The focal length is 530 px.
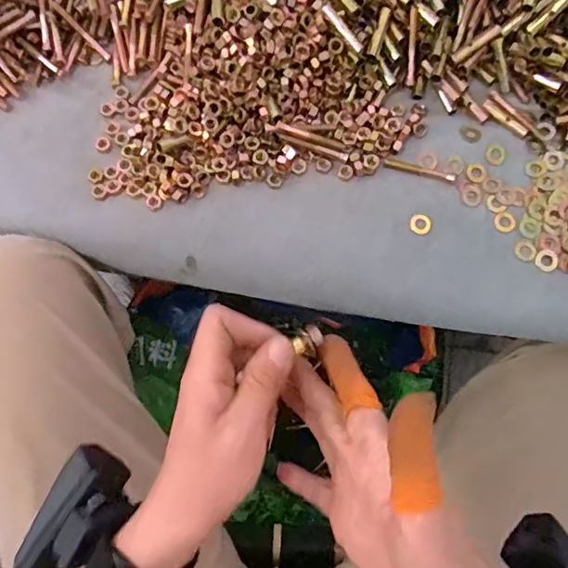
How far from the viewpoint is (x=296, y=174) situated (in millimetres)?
431

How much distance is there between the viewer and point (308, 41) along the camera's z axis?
16.48 inches

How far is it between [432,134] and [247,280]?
192 millimetres

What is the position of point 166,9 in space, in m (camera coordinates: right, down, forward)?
(-0.098, -0.228, 0.443)

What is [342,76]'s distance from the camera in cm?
42.7

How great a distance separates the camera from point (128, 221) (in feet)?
1.375

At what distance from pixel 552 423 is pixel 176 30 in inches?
17.06

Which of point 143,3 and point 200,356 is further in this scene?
point 143,3

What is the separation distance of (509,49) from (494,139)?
73 millimetres

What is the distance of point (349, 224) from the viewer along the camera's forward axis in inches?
16.64

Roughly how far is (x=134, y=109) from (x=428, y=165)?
24.6cm

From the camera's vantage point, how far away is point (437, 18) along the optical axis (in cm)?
41.9

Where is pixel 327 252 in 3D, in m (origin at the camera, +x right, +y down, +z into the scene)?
(0.034, -0.024, 0.419)

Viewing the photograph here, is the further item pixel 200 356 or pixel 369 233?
pixel 369 233

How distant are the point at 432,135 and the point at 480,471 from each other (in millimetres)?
279

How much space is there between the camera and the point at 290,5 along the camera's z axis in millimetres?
417

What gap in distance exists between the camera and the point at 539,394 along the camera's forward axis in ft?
1.413

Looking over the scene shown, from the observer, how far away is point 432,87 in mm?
444

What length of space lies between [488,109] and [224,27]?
0.736 ft

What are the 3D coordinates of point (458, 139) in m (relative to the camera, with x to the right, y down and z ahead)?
(0.141, -0.117, 0.433)
